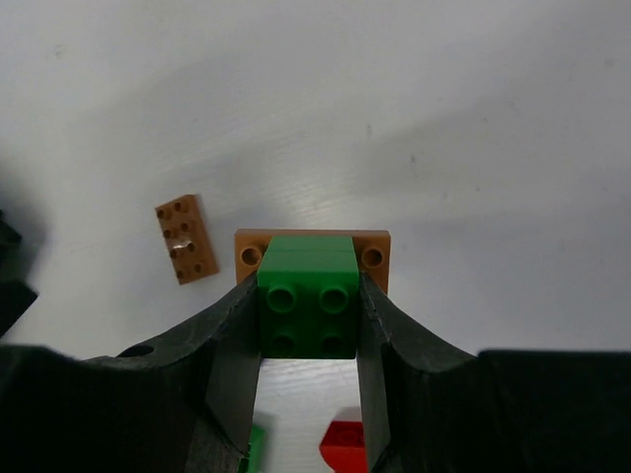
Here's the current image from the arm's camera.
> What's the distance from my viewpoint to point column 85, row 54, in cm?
Depth: 32.5 cm.
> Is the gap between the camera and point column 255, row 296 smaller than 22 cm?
Yes
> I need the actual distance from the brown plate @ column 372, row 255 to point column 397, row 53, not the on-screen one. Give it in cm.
It comes to 15.8 cm.
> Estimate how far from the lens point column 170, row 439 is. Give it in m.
Approximately 0.062 m.
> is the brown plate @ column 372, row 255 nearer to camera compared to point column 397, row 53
Yes
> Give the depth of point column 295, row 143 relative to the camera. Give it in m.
Depth: 0.276 m.
